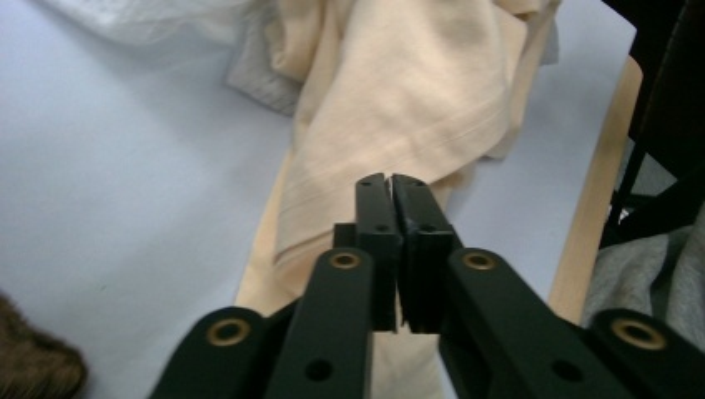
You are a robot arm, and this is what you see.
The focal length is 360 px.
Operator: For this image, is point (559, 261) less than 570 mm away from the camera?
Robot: yes
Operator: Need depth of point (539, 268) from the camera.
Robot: 22.0 cm, roughly.
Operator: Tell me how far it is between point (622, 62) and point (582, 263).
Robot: They're about 25.4 cm apart.
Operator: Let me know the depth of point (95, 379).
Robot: About 13.0 cm from the camera.
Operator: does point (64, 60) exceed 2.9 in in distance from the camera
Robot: yes
